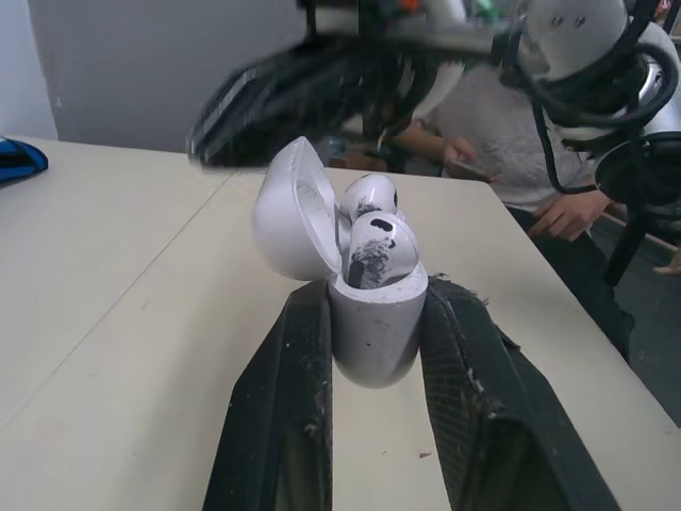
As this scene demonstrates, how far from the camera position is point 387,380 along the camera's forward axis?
0.288 feet

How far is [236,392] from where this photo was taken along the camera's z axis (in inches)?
2.49

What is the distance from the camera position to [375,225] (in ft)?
0.28

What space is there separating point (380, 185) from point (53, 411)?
233 millimetres

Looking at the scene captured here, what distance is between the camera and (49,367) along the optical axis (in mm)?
252

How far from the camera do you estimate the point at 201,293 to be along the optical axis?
337mm

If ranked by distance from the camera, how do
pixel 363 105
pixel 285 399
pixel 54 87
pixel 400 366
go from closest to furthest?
1. pixel 285 399
2. pixel 400 366
3. pixel 363 105
4. pixel 54 87

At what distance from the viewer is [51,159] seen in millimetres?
601

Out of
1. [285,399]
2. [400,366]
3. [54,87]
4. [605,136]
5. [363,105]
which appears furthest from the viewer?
[54,87]

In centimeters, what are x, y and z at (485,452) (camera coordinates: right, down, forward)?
(2.1, 2.9, 6.0)

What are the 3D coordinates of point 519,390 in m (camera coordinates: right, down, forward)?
(0.026, 0.020, 0.061)

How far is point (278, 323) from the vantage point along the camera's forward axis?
7.5cm

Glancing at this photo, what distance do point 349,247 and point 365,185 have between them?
0.02 meters

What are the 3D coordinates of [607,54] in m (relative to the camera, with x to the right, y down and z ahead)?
(0.138, -0.103, 0.215)

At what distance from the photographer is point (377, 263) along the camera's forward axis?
0.08 meters

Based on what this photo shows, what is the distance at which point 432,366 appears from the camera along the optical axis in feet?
0.25

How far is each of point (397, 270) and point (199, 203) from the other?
444 millimetres

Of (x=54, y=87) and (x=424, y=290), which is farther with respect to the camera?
(x=54, y=87)

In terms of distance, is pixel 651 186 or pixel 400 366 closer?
pixel 400 366

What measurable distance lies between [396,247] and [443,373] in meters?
0.03

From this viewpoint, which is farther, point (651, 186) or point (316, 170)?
point (651, 186)

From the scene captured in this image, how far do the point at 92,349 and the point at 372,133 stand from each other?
0.23 meters

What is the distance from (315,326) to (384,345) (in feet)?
0.05
